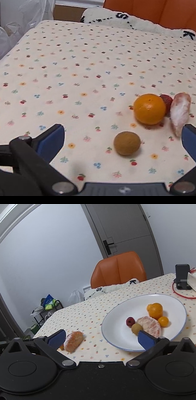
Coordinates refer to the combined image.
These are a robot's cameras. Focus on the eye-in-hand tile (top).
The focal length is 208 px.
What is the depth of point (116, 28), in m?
0.53
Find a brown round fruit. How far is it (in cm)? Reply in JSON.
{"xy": [126, 142], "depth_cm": 20.2}
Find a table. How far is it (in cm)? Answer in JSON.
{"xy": [76, 64], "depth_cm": 34.3}
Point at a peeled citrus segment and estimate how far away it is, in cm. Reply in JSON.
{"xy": [179, 113], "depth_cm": 24.1}
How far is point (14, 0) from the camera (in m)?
1.54
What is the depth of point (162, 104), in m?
0.25
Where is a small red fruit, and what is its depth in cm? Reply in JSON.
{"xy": [166, 100], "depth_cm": 27.0}
